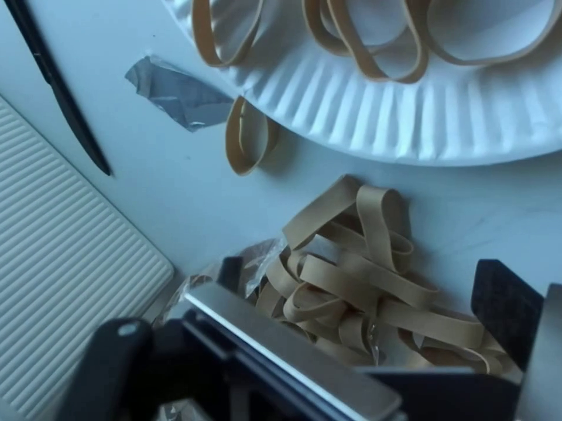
How much depth separates the surface at column 220, row 275 from the surface at column 58, row 159 (centimetres)? Number only.
Answer:
22.6
By how much does the camera's distance to the silvery scrap at pixel column 178, row 94 exceed its distance to the surface at column 447, row 140 (centimetres)? Number only.
Answer:
7.4
Farther one, the surface at column 392, row 85 or the surface at column 3, row 204?
Answer:
surface at column 3, row 204
Estimate how far from the lens the surface at column 122, row 109 is. Answer in centimetres. Number only.
Answer:
28.1
What's the z-distance of the surface at column 126, row 192 from the camera (centimetres)? Number only.
Answer:
34.7
